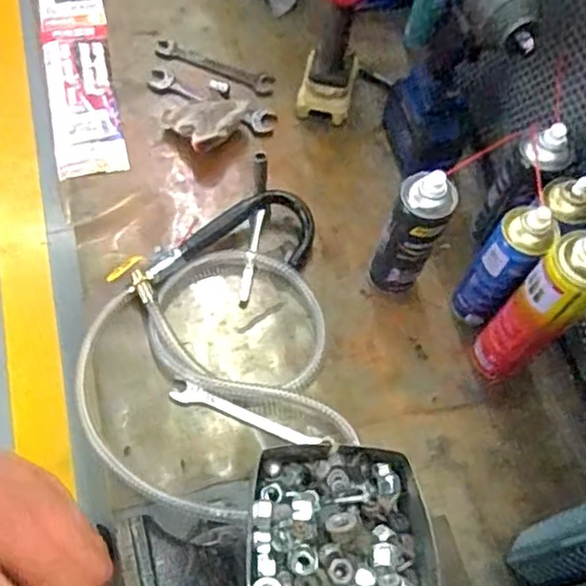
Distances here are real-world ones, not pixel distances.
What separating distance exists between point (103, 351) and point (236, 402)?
18.0 cm

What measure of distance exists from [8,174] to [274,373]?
1.391 m

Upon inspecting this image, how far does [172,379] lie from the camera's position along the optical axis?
781 millimetres

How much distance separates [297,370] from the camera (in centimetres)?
81.0

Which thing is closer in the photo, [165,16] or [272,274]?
[272,274]

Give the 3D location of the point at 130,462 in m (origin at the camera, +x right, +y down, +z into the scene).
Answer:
(-0.193, 0.201, 0.727)

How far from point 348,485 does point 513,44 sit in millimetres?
530

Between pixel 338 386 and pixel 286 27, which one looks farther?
pixel 286 27

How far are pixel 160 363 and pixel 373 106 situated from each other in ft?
1.741

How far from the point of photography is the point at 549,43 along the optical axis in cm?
81.9

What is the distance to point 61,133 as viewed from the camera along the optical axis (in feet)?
3.171

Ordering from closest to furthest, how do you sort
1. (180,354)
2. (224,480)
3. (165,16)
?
1. (224,480)
2. (180,354)
3. (165,16)

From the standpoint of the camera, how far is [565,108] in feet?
2.650

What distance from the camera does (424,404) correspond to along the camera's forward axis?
821mm

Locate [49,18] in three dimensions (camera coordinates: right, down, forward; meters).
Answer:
(-0.393, -0.426, 1.099)

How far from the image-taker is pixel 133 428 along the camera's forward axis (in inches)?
29.35

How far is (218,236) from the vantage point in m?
0.887

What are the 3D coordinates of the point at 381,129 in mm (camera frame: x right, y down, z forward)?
(125, -232, 1052)

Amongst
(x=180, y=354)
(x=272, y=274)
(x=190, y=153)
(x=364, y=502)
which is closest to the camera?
(x=364, y=502)

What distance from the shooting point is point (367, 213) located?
3.128ft

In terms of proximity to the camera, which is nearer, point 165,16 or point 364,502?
point 364,502

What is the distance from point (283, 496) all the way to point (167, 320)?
0.387 metres

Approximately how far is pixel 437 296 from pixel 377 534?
1.549 feet
